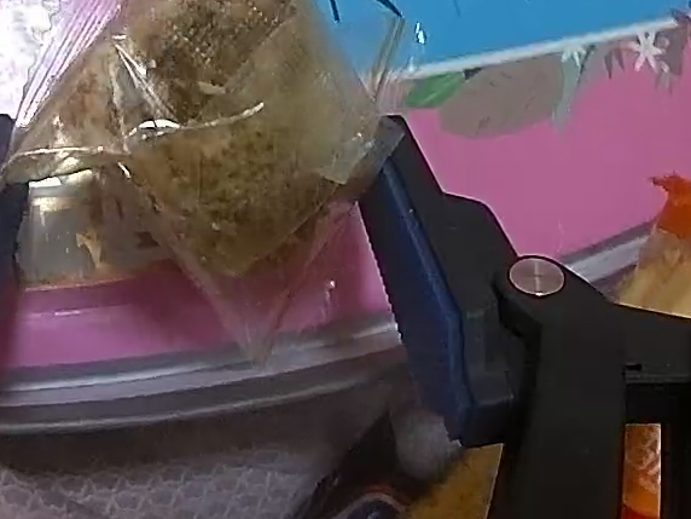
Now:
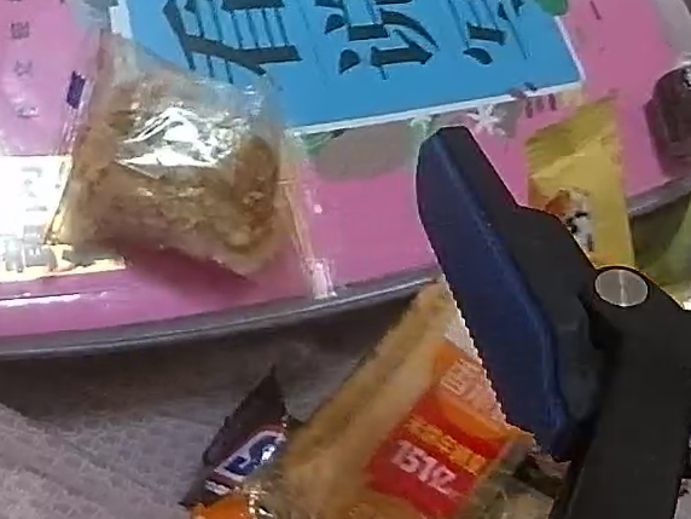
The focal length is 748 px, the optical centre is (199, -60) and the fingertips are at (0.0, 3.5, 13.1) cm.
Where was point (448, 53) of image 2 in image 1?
out of view
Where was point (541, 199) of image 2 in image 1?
out of view
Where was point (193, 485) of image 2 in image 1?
out of view
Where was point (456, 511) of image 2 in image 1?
out of view
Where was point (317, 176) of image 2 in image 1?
[444, 131]
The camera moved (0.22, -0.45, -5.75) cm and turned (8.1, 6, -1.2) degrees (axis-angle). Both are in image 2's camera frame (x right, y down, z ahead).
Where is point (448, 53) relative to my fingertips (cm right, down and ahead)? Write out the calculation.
Match in image 1: out of view, so can't triangulate
Depth ≈ 24.2 cm
Right of the camera ≈ 8.5 cm
Down from the camera ≈ 3.9 cm
From the fingertips = (right, down, depth) - fingertips = (8.5, 3.9, 24.2) - (0.0, 3.5, 13.1) = (8.5, 0.4, 11.1) cm
Would closing now pinch that exact spot? no
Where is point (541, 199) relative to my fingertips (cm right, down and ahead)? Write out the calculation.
Match in image 1: out of view, so can't triangulate
Depth ≈ 15.5 cm
Right of the camera ≈ 8.0 cm
Down from the camera ≈ 6.1 cm
From the fingertips = (right, down, depth) - fingertips = (8.0, 6.1, 15.5) - (0.0, 3.5, 13.1) = (8.0, 2.6, 2.4) cm
Would closing now pinch that exact spot? no
